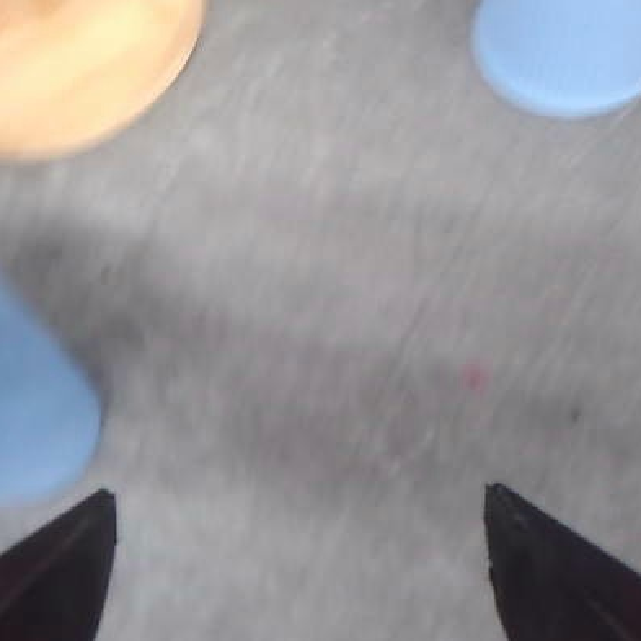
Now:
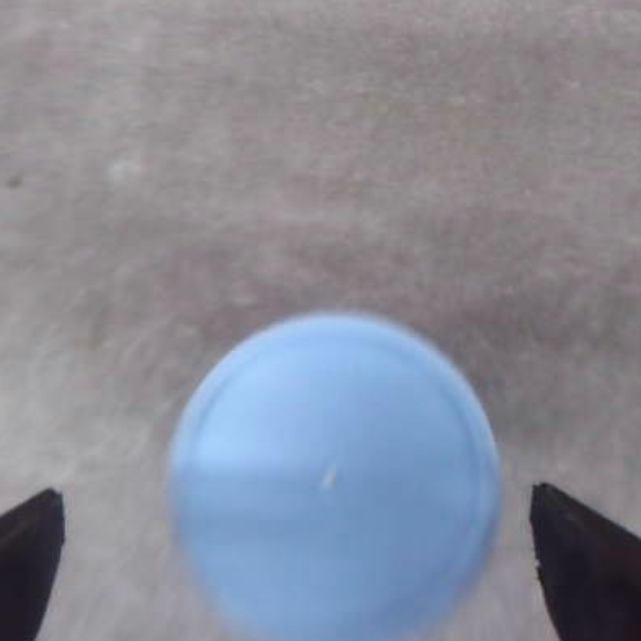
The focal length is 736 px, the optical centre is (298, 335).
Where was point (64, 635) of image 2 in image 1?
[352, 118]
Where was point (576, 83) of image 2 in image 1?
out of view
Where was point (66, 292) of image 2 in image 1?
out of view
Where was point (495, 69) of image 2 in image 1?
out of view
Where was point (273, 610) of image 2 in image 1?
out of view
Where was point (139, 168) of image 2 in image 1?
out of view
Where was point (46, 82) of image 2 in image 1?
out of view
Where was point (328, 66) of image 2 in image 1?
out of view
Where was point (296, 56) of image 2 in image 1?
out of view
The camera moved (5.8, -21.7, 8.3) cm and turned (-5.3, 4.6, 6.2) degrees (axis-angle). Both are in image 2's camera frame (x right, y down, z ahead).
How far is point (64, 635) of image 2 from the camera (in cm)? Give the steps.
In image 1: (352, 118)
Lens distortion: small
Corrected for the turn = (352, 118) rotated by (5.3, -4.6, -6.2) degrees = (265, 41)
Parallax in y = 41 − 635 = -594 px
Pixels from centre = 41 − 335 = -294 px
Depth = (focal length × move down − pixels from centre × move ahead) ÷ parallax = (736 × (-21.7) − (-294) × 8.3) ÷ (-594) = (-15971.2 − (-2440.2)) ÷ (-594) = -13531 ÷ (-594) = 22.8 cm
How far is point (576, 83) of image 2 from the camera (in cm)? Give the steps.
In image 1: out of view, so can't triangulate
Depth by eye ≈ 25.2 cm
